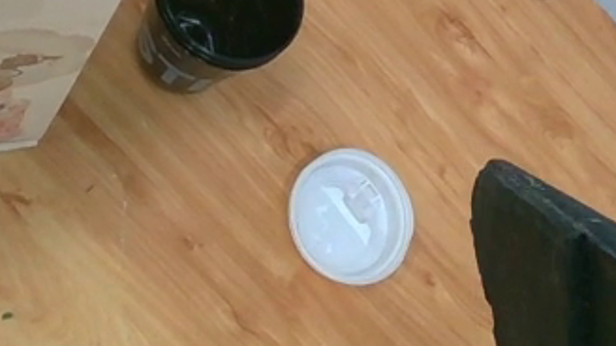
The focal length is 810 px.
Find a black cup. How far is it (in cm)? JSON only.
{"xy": [220, 25], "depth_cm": 53.8}
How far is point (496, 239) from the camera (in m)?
0.13
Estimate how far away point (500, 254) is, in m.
0.13
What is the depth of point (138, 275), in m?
0.49
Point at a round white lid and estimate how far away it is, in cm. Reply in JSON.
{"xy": [348, 194], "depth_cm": 56.6}
